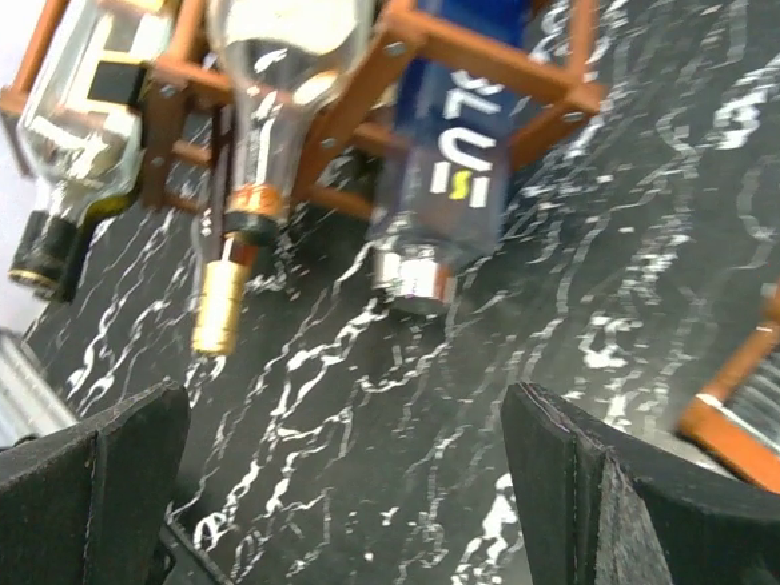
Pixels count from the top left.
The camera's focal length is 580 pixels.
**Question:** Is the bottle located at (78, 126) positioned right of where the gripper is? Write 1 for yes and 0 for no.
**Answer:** 0

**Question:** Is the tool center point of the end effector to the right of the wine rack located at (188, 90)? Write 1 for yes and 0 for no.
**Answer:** 1

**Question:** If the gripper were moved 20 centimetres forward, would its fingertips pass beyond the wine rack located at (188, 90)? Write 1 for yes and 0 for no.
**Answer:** 0

